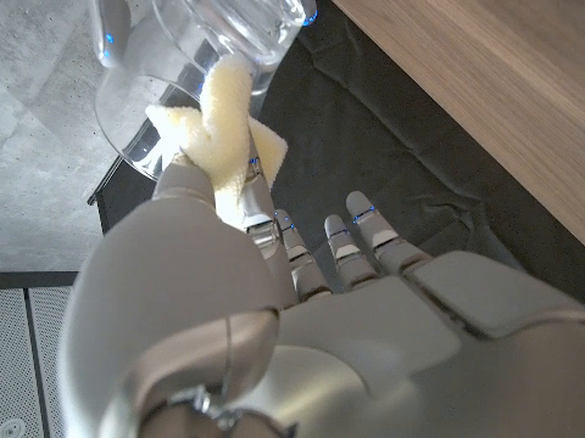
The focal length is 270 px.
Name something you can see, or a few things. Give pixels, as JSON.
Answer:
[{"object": "sponge", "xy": [218, 116]}]

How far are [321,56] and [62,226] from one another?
3.882 ft

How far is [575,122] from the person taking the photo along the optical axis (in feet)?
0.841

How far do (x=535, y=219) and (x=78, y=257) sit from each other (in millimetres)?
1582

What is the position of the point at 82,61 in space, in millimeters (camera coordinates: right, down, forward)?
(-577, -396, 721)

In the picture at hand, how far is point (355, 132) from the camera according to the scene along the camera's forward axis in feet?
1.643

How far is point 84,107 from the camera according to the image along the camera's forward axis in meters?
0.808

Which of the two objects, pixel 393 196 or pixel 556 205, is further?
pixel 393 196

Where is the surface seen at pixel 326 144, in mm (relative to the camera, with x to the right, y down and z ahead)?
(62, -130, 523)

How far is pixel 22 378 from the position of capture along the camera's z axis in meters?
0.921

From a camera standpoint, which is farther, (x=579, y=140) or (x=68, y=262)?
(x=68, y=262)

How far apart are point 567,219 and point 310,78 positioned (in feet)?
1.509

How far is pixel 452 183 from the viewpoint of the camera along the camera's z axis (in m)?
0.421

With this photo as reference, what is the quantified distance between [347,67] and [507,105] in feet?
0.969

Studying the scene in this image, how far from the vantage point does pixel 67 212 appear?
104.1 cm

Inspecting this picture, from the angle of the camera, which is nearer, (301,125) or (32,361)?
(301,125)

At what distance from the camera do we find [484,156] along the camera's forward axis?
414 mm

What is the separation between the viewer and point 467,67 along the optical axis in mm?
335
